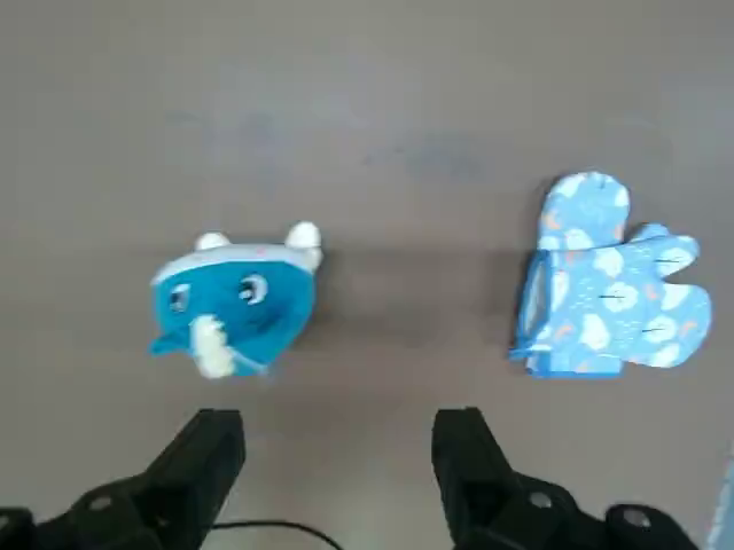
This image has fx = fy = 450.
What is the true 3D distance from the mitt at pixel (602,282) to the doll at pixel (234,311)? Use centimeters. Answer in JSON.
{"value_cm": 42.1}

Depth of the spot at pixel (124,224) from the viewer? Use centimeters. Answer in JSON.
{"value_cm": 49.6}

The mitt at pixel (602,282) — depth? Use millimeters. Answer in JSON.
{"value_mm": 523}

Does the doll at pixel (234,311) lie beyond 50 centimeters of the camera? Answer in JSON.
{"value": false}

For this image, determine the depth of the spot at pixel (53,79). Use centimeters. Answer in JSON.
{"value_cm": 45.6}

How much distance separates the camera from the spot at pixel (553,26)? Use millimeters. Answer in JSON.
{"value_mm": 493}

